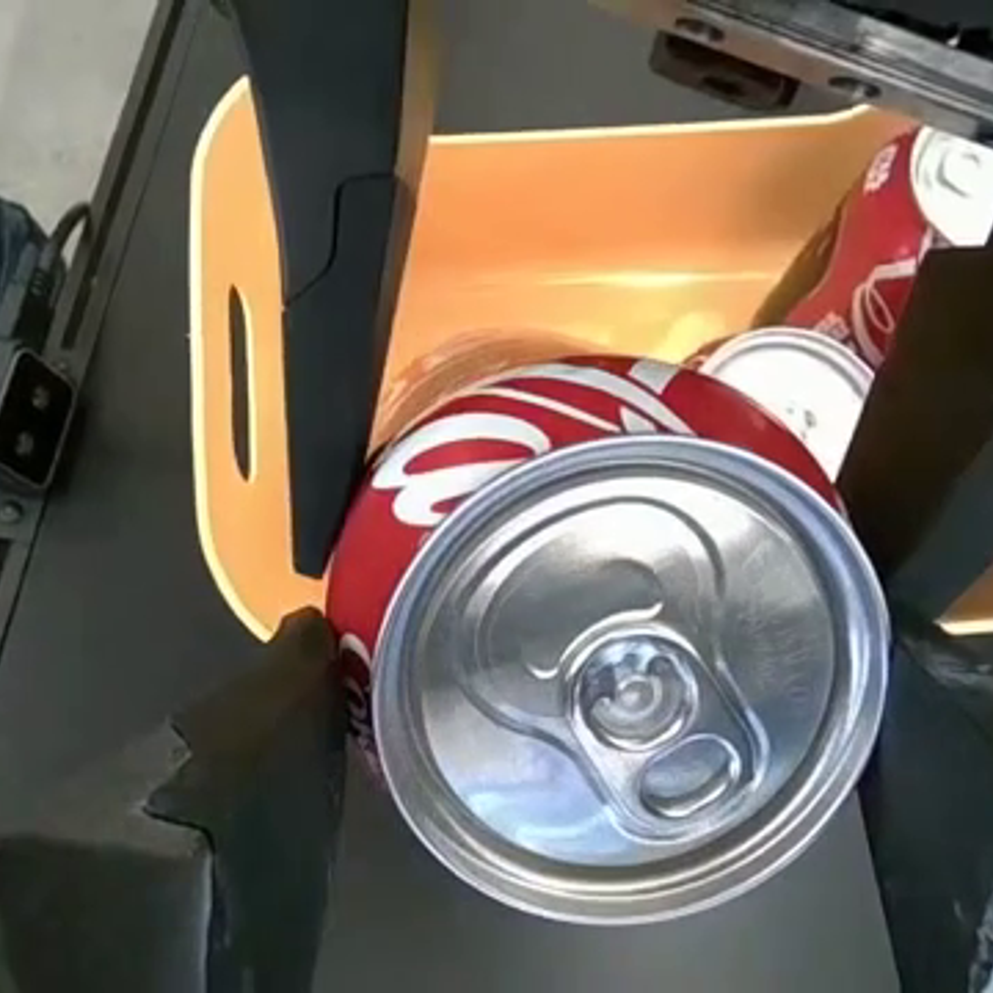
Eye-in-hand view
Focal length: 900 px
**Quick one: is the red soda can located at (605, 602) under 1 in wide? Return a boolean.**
False

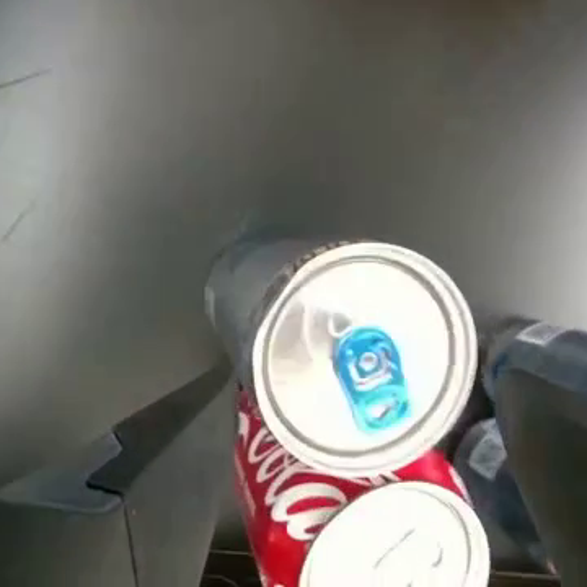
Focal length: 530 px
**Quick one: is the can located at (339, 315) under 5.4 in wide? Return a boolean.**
True

